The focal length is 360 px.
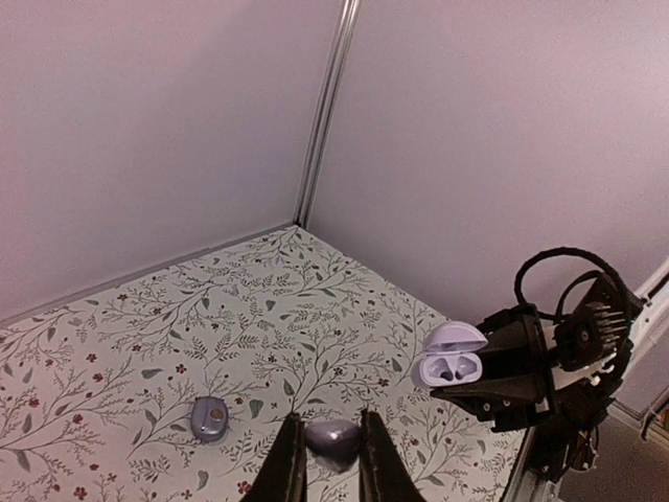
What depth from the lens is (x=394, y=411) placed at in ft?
1.620

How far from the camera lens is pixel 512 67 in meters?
0.569

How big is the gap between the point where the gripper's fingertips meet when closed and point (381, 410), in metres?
0.449

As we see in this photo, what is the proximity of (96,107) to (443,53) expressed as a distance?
25.71 inches

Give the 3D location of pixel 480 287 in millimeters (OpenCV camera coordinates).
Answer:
(326, 89, 732)

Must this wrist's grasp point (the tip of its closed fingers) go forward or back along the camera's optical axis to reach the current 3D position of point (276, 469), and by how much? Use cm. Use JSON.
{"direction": "back", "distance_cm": 2.8}

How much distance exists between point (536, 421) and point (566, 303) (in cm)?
51.2

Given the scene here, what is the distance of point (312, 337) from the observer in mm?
596

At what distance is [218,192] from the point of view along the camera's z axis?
2.365 ft

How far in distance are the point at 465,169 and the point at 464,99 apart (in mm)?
145

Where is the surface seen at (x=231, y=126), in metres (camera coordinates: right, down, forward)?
(-0.198, -0.239, 0.663)

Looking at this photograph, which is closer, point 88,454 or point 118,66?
point 88,454

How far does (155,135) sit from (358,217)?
20.40 inches

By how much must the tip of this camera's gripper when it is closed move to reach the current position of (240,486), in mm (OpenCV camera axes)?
(-106, 229, 250)

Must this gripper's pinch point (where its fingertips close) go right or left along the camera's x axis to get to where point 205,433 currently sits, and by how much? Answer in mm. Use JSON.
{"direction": "left", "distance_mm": 153}

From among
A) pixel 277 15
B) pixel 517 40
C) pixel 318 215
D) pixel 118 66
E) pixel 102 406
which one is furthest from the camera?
pixel 318 215

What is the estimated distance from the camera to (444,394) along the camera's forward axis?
220 millimetres

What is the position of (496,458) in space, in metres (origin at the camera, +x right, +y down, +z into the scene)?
(0.250, 0.322, 0.437)

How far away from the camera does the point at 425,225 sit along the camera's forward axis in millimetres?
779

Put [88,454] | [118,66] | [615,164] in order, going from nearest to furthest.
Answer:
[88,454], [118,66], [615,164]

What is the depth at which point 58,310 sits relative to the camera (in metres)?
0.478

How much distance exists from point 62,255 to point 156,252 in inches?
7.86

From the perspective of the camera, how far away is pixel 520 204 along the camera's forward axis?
0.638 m

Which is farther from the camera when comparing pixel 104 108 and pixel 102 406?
pixel 104 108

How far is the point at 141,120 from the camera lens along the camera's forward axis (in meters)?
0.508

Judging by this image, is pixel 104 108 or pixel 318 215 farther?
pixel 318 215

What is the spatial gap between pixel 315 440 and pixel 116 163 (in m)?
0.583
